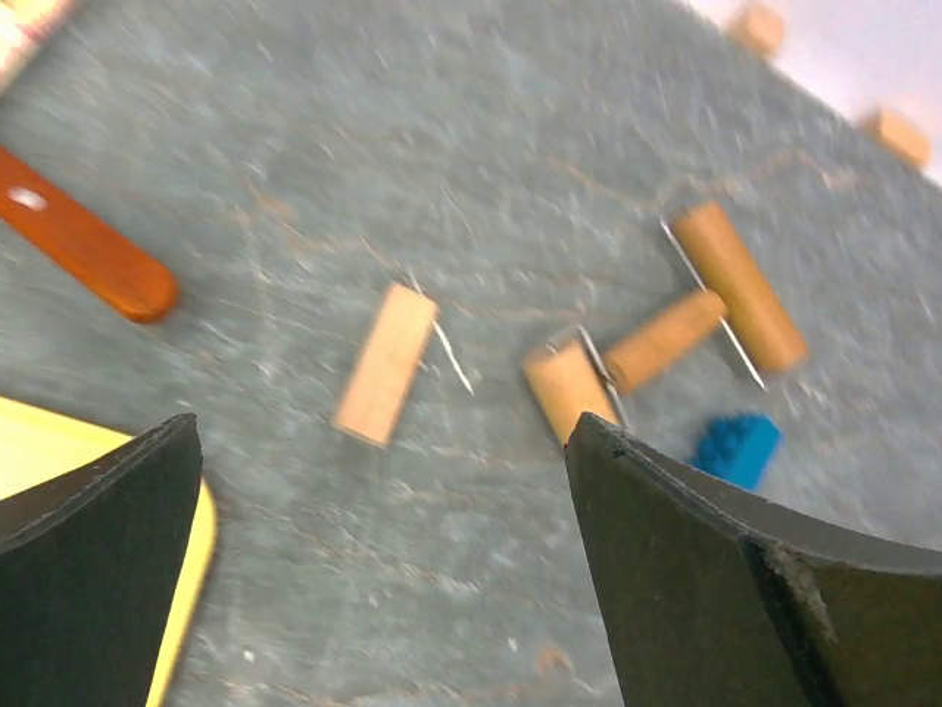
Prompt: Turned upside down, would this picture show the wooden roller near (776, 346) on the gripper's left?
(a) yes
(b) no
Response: a

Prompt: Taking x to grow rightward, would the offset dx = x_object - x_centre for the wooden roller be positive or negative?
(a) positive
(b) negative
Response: a

